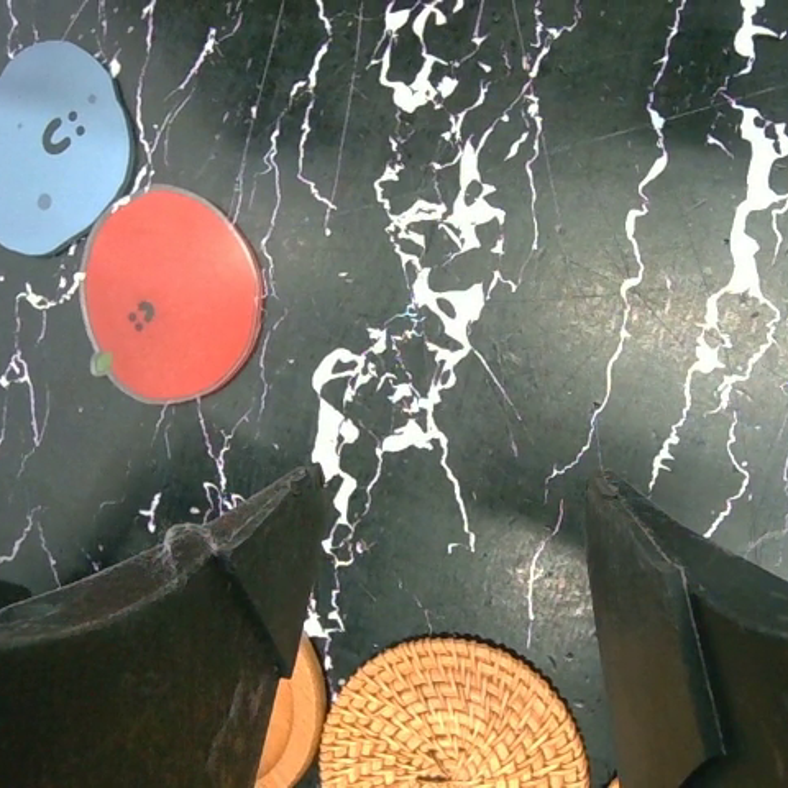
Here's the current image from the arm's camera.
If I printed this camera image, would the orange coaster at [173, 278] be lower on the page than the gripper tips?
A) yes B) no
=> B
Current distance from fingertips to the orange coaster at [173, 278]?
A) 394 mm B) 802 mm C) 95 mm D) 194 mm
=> D
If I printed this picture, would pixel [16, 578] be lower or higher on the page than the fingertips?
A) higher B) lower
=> B
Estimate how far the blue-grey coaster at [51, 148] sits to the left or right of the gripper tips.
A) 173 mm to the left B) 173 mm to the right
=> A
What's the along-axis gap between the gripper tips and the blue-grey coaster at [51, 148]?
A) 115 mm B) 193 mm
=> B
